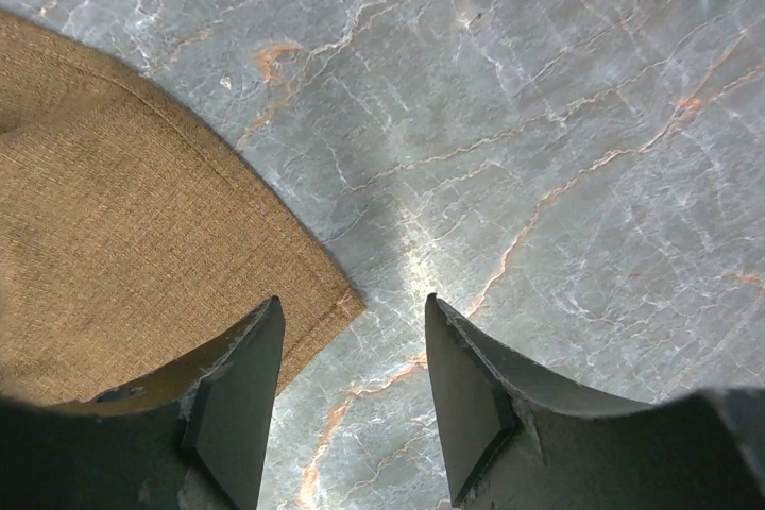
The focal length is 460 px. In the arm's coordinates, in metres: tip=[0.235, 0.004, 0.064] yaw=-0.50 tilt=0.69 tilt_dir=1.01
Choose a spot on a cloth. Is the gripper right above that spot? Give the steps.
Cloth: pixel (105, 238)
Where the gripper would land: (348, 269)
Error right in the picture: about -0.105 m
Error up in the picture: about 0.015 m
Picture right, in the arm's axes = (cos(yaw), sin(yaw)) = (cos(-0.50), sin(-0.50)) = (0.878, -0.479)
Picture up, in the arm's axes = (-sin(yaw), cos(yaw)) = (0.479, 0.878)
Move = error right * picture right + error up * picture up = -0.105 * (0.878, -0.479) + 0.015 * (0.479, 0.878) = (-0.085, 0.063) m
Target = tip + move = (0.235, 0.004) + (-0.085, 0.063) = (0.150, 0.067) m
Distance to move = sqrt((-0.085)^2 + 0.063^2) = 0.106 m
Lined up (within 0.02 m)? 0.106 >= 0.02, so no
